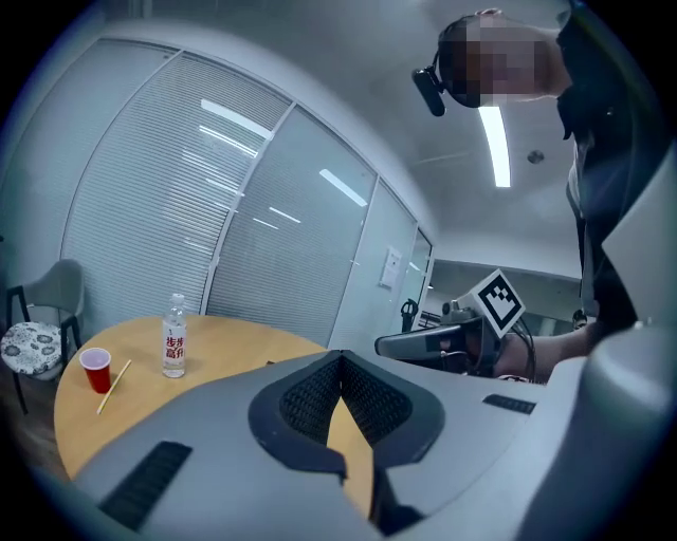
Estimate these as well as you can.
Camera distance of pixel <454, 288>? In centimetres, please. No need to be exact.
It's roughly 418 centimetres from the lens.
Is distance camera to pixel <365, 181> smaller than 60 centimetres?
No.
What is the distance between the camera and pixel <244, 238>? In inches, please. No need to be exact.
That's 35 inches.
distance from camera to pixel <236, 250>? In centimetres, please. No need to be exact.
It's 88 centimetres away.
